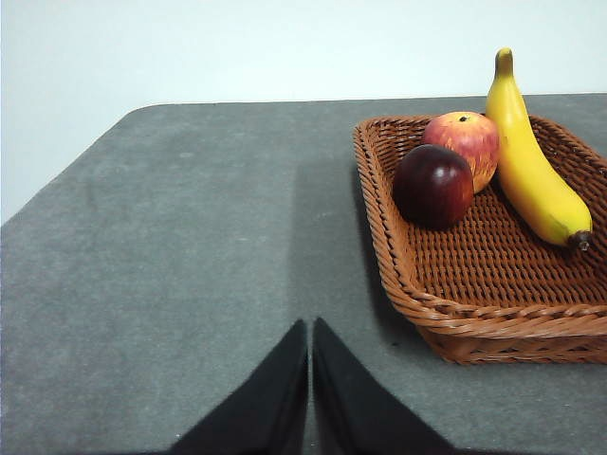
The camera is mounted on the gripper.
viewer distance to pixel column 314, row 142 ... 55.2 cm.
distant one of pixel column 20, row 172, the wicker basket @ column 455, row 303 ... Pixel column 20, row 172.
pixel column 493, row 133 depth from viewpoint ... 36.9 cm.
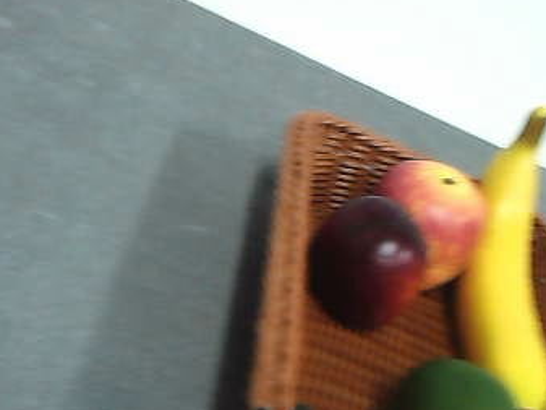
viewer distance to the dark red-purple round fruit @ column 368, row 261 ... 35.7 cm.
distant one of the yellow banana @ column 506, row 292, pixel column 541, row 75 ... Pixel column 541, row 75.
the red apple @ column 438, row 211 depth from viewpoint ... 40.0 cm.
